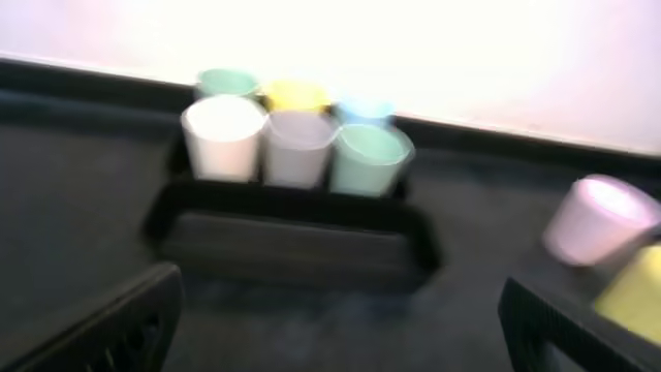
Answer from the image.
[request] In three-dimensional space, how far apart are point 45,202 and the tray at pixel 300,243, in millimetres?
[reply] 261 millimetres
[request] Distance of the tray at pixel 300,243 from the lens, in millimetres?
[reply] 349 millimetres
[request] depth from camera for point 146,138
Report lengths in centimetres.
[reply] 44.9 centimetres
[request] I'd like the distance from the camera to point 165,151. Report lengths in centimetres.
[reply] 43.6 centimetres
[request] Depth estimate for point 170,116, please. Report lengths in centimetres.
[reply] 50.4 centimetres
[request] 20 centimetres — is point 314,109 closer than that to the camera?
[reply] nope
